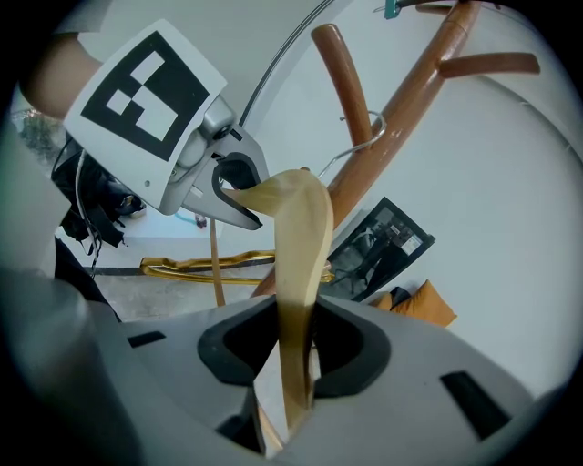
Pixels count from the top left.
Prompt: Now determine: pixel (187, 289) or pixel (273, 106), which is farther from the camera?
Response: pixel (187, 289)

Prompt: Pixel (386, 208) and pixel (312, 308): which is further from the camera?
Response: pixel (386, 208)

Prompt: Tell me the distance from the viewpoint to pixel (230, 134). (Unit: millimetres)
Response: roughly 102 millimetres

